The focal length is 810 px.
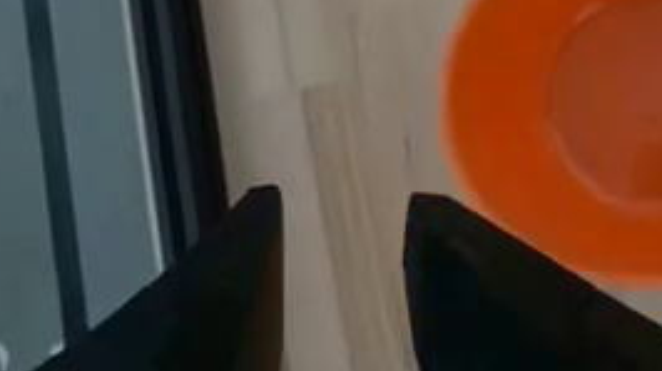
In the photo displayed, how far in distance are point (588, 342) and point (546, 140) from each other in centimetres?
17.6

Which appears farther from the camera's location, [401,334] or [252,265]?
[401,334]

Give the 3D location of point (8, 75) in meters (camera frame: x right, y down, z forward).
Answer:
(-0.691, -0.233, 1.673)

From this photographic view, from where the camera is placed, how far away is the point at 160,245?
309 millimetres

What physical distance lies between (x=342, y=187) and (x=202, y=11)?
91 mm

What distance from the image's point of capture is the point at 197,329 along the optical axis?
6.7cm

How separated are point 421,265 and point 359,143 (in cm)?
18.2

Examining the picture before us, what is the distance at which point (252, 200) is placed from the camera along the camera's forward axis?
3.92 inches

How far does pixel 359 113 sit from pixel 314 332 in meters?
0.079

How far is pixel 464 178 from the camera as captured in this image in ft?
0.652

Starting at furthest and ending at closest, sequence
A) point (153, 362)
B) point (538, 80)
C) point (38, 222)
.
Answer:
point (38, 222), point (538, 80), point (153, 362)

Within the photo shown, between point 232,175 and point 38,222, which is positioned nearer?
point 232,175

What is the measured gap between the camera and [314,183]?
0.288 m

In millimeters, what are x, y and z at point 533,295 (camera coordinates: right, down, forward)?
(18, 10, 75)

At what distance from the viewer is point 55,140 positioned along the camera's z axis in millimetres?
1605

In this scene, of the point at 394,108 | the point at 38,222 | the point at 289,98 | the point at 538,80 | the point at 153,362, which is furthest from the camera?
the point at 38,222

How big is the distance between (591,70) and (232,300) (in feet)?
0.608

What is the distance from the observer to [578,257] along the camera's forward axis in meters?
0.202

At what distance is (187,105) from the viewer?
301 millimetres

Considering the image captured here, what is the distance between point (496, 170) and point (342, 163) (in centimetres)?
8.1

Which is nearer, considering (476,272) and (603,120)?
(476,272)

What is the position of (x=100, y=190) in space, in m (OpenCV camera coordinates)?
(-0.447, 0.009, 1.550)

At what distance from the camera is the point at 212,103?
307 millimetres
